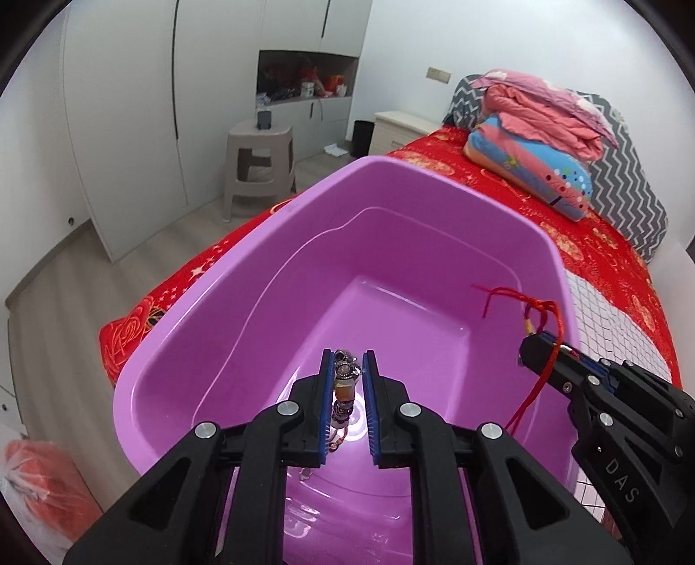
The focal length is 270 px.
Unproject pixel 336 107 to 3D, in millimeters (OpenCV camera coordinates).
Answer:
(-87, -1461, 1765)

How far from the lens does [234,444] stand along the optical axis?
0.219 feet

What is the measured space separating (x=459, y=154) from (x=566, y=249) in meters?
0.646

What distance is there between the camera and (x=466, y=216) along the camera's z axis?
287 mm

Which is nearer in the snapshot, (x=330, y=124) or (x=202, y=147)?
(x=202, y=147)

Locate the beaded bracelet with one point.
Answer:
[343,391]

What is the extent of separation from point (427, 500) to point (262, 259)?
16.4 centimetres

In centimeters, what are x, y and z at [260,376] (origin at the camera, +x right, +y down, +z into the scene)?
(-8.2, 8.0, 23.1)

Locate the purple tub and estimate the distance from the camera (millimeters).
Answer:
[183,330], 119 millimeters

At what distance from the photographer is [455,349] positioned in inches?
13.85

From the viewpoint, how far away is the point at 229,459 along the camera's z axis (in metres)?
0.063

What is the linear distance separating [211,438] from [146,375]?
0.223 feet

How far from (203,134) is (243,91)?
31.9 centimetres

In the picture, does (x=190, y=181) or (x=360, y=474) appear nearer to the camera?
(x=360, y=474)

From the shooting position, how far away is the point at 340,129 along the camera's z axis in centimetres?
198.4

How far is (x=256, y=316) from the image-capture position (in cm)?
19.2

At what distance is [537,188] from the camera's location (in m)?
0.851

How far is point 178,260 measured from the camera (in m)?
1.047

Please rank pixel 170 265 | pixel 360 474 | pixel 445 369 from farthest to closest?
pixel 170 265 > pixel 445 369 > pixel 360 474
